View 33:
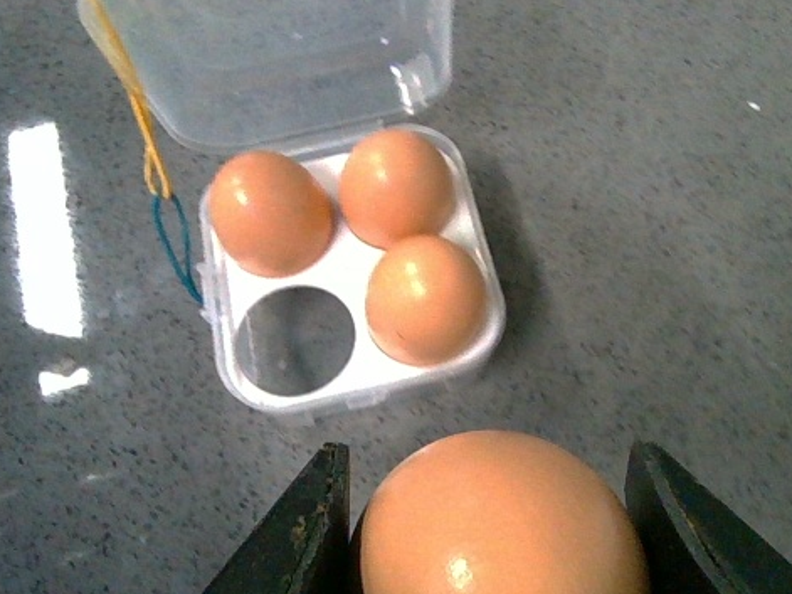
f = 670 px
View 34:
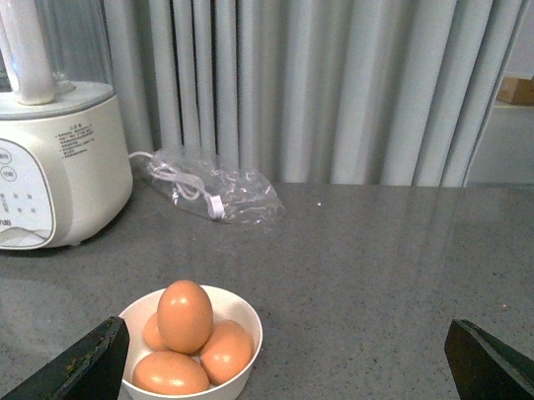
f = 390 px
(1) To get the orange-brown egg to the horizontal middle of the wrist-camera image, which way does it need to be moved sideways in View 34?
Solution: right
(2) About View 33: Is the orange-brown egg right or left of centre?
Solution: left
